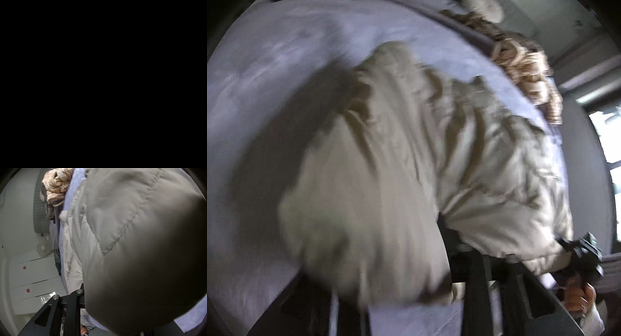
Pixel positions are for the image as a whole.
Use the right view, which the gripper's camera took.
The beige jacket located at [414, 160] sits 119 millimetres from the camera.
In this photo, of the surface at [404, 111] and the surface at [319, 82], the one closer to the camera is the surface at [404, 111].
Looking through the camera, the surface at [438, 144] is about 134 millimetres away.
